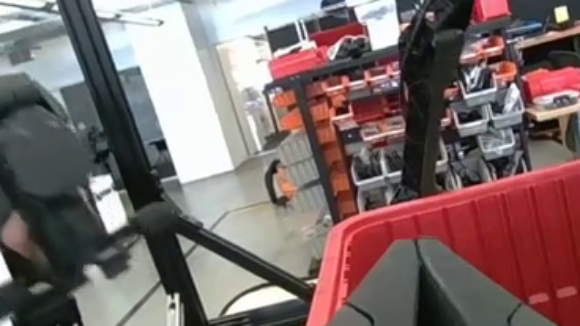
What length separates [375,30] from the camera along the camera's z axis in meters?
2.402

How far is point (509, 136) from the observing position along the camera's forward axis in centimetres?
214.2

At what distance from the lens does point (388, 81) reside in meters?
2.445

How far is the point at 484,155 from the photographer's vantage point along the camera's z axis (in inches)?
86.37

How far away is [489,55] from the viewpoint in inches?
84.53

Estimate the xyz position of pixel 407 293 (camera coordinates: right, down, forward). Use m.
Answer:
(0.018, 0.020, 0.075)

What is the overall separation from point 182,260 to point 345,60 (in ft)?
5.963

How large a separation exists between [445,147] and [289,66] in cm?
93.2

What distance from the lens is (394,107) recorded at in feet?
8.059

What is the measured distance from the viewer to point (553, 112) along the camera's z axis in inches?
80.71

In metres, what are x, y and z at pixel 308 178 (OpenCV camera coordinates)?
(0.112, 0.091, 2.944)

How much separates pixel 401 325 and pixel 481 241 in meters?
0.496

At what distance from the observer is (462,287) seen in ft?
0.249

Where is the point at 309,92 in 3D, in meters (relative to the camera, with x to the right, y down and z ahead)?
(0.107, -0.359, 2.605)

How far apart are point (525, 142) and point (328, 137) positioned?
3.164ft

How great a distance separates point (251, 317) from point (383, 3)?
1.820 metres

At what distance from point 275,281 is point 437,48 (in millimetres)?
419

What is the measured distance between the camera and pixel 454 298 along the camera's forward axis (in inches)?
2.84
